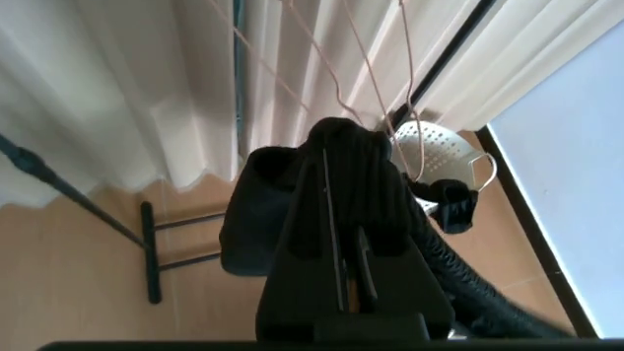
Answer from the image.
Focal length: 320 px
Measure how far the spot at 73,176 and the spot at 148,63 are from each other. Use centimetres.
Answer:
roughly 69.9 cm
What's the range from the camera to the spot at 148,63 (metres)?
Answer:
roughly 0.760 m
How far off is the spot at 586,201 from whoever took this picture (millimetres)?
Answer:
roughly 1323 mm
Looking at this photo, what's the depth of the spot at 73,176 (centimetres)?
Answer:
roughly 117.7 cm
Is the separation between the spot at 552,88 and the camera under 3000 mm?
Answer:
yes
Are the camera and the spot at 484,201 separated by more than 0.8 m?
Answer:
yes
